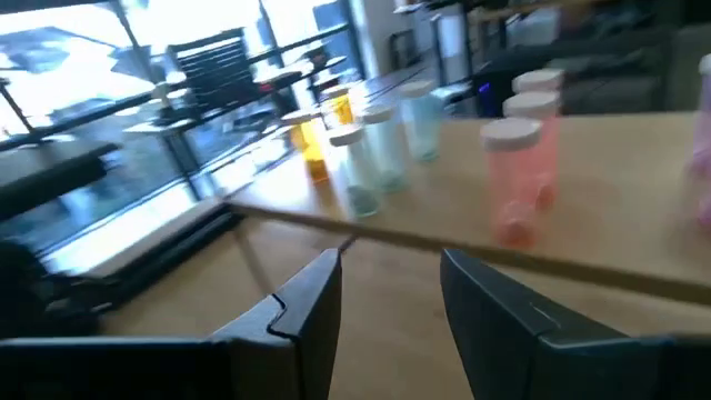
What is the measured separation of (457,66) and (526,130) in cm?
387.4

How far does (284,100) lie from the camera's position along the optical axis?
3651 millimetres

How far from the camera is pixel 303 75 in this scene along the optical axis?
9.172 feet

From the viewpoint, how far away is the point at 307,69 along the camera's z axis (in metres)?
2.810

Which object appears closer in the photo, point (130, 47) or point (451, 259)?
point (451, 259)

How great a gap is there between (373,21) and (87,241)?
4.299m

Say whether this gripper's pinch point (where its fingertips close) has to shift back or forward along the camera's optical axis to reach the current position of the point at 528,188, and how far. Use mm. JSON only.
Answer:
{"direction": "forward", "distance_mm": 70}

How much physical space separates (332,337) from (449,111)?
348.7 cm

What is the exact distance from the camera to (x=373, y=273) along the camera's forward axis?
430 millimetres

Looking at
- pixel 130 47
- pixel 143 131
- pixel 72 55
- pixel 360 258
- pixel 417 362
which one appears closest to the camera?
pixel 417 362

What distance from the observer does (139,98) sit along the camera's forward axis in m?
3.189

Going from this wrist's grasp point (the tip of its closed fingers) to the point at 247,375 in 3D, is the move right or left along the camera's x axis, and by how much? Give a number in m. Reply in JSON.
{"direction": "left", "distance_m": 0.022}

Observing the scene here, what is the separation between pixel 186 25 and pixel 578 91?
139.72 inches

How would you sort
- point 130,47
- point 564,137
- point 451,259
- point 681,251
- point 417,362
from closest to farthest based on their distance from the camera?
point 451,259, point 681,251, point 564,137, point 417,362, point 130,47

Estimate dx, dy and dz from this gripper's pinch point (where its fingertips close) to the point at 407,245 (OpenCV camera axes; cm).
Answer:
(1.7, 0.9, 11.9)

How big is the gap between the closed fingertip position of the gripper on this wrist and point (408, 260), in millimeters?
334

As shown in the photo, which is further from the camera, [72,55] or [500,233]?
[72,55]

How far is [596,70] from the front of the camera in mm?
2843

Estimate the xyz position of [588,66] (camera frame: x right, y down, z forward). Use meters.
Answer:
(1.832, -1.097, 2.903)

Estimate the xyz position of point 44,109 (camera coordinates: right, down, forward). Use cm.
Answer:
(-251.2, -72.2, 281.2)

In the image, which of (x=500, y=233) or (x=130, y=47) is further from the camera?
(x=130, y=47)

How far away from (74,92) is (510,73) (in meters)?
3.399

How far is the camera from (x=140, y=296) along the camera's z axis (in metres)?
0.507

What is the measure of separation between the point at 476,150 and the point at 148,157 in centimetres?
363.0

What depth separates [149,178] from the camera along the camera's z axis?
10.866ft

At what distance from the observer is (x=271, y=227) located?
23.28 inches

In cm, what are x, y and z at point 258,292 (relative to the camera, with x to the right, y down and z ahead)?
(-13.1, 11.5, 45.0)
